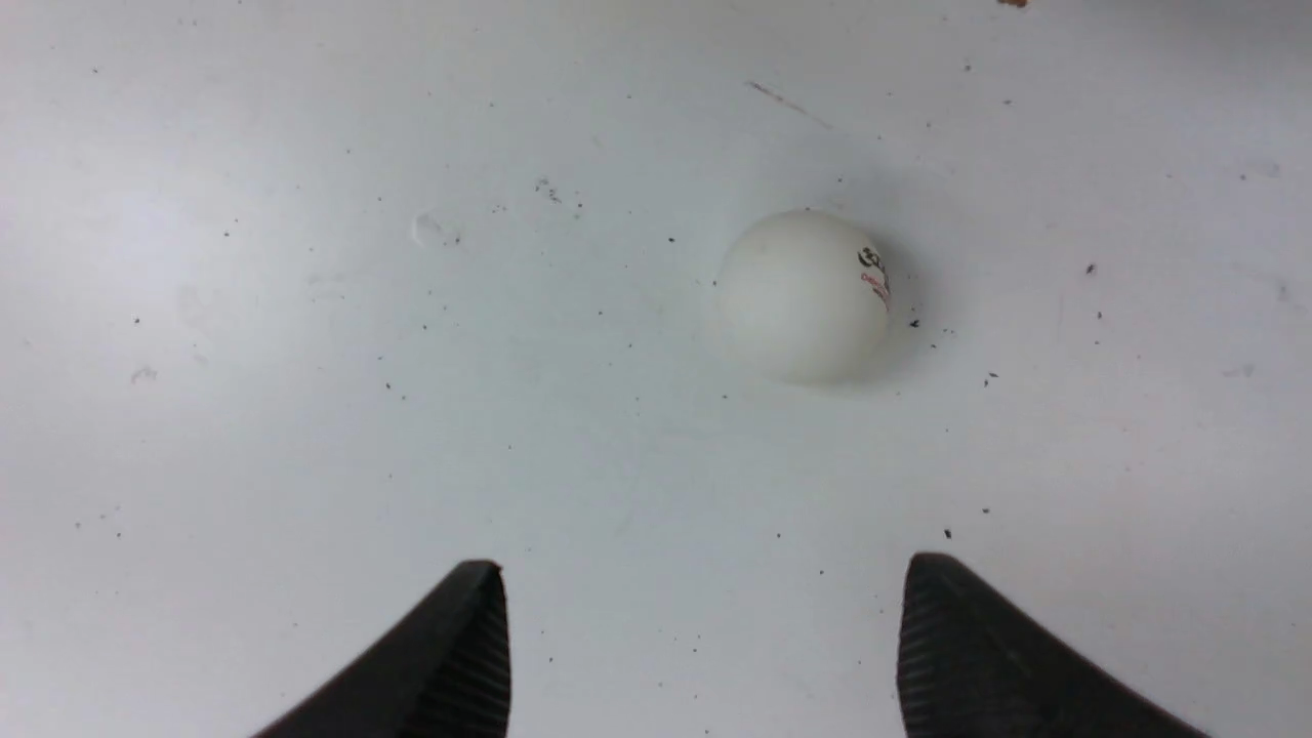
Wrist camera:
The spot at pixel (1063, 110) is 0.0 inches above the tabletop.
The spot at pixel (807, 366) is 1.1 inches above the tabletop.
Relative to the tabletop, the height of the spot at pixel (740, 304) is 1.1 inches.
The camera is 9.4 inches above the tabletop.
